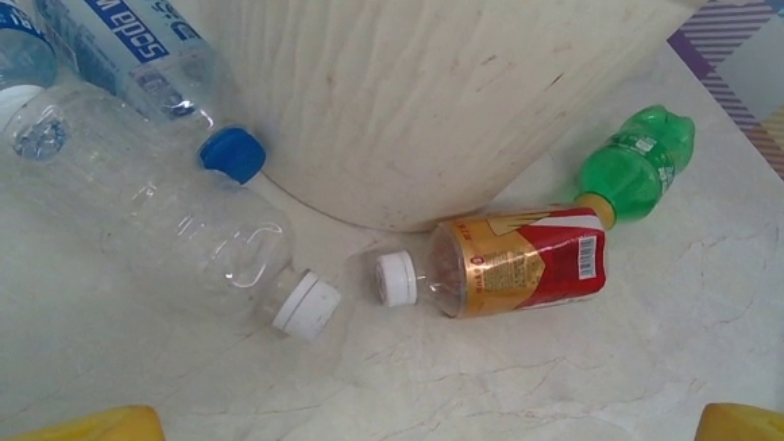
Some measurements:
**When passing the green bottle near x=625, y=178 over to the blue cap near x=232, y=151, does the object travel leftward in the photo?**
Yes

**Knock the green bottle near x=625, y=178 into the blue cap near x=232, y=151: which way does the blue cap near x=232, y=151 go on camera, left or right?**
Left

